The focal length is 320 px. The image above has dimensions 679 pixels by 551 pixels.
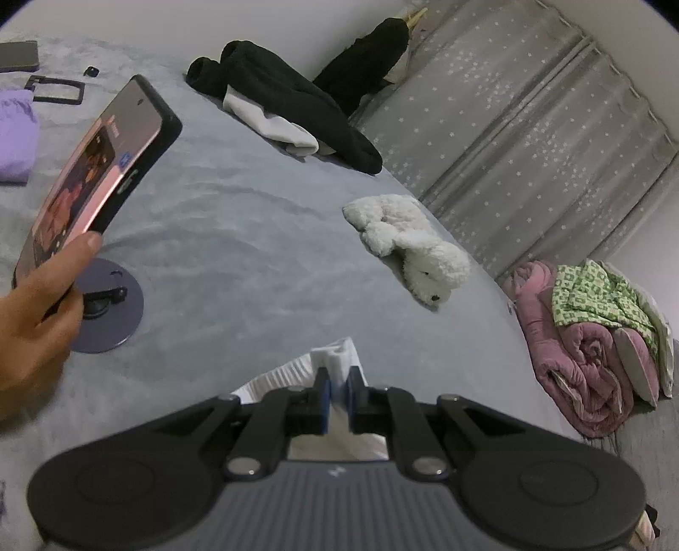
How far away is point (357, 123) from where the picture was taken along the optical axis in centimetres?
224.2

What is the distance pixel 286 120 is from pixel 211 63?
24.2cm

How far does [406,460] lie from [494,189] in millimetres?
2421

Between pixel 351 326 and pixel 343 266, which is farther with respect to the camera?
pixel 343 266

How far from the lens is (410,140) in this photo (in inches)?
83.58

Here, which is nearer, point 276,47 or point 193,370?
point 193,370

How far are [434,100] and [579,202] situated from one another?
1.341 meters

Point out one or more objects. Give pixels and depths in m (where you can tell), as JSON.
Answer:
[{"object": "bunched white cloth", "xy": [335, 356]}, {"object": "phone", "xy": [97, 170]}, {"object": "plush toy", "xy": [407, 242], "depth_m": 0.546}, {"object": "grey bed", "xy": [237, 221], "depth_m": 0.345}, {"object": "round stand", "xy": [110, 305], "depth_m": 0.183}]

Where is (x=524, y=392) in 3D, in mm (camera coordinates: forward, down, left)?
(671, 234, -469)

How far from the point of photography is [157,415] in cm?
16.0

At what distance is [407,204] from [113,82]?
0.652m

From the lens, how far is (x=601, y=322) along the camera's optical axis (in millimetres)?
790

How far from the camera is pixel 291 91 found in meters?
0.631

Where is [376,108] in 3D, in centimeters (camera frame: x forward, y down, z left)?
(214.7, -149.0, -30.7)

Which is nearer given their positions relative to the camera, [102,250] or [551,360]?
[102,250]

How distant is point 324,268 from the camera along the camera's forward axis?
0.406 meters

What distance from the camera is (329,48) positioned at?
1777 mm

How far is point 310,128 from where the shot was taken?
70.3 cm
